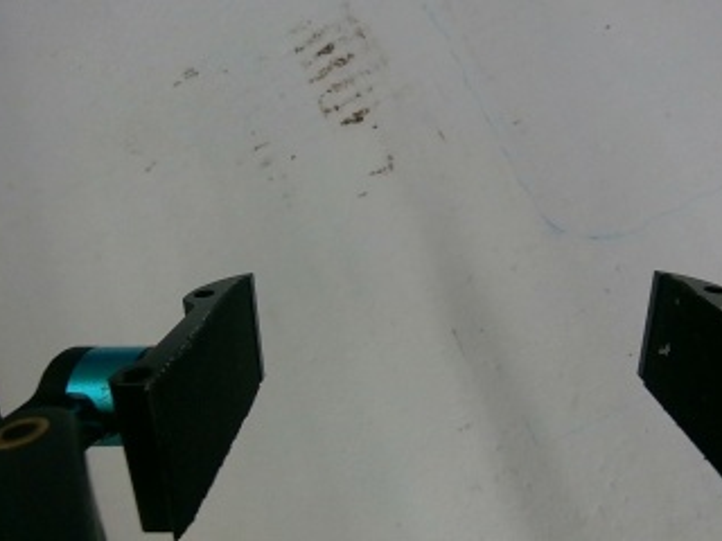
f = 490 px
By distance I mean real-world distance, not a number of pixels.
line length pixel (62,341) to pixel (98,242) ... 6 cm.
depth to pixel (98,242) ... 28 cm.
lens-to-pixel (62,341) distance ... 28 cm.
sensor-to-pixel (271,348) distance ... 25 cm.
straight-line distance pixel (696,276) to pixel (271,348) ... 21 cm.
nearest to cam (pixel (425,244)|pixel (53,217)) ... Pixel (425,244).
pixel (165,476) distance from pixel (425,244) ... 19 cm.
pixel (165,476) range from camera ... 7 cm.
